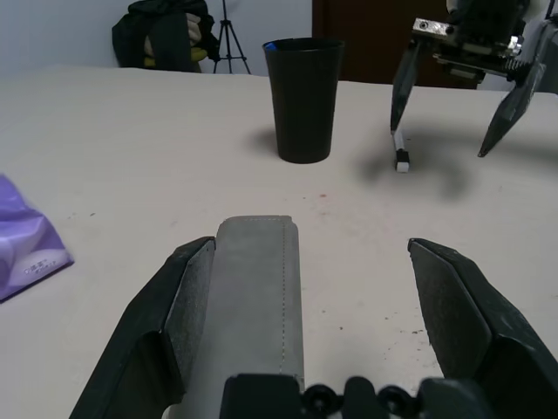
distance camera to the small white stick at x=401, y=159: 34.4cm.
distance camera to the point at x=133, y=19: 144.3cm.
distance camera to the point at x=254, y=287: 19.1cm.
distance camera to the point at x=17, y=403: 16.9cm.
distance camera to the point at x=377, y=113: 49.0cm.
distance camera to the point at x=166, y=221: 29.4cm.
